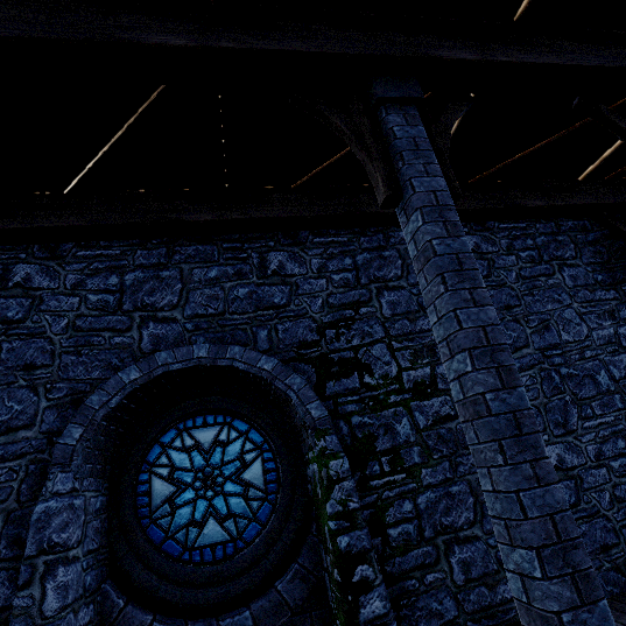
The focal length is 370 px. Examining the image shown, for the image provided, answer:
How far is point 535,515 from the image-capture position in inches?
85.8

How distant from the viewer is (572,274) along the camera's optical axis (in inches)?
265

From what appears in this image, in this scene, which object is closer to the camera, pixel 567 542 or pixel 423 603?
pixel 567 542

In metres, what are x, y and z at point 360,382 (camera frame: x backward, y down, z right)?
(-5.26, 1.00, 0.68)

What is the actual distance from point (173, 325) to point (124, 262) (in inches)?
49.5

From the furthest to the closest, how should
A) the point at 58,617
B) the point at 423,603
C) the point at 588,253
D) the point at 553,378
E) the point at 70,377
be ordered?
the point at 588,253, the point at 553,378, the point at 70,377, the point at 423,603, the point at 58,617

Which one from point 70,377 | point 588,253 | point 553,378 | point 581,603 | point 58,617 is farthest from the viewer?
point 588,253

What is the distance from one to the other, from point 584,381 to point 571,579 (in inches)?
186

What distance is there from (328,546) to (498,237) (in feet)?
19.0

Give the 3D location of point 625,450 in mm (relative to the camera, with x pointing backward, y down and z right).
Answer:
(-5451, 2041, 4617)

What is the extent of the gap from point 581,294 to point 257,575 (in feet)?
22.6

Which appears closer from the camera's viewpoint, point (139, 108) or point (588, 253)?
point (139, 108)

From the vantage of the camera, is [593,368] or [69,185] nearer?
[69,185]

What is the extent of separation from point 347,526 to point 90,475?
3227 millimetres

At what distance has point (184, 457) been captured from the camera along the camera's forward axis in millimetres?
5539

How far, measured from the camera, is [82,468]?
14.2ft

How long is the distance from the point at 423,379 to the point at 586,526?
111 inches

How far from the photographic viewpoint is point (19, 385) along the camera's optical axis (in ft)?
15.0

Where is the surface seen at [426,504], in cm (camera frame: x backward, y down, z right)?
(-471, 246, 145)

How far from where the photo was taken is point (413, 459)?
194 inches

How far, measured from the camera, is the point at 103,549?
15.5 ft

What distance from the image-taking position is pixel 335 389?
16.9 feet

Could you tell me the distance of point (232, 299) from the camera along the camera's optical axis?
5508 millimetres
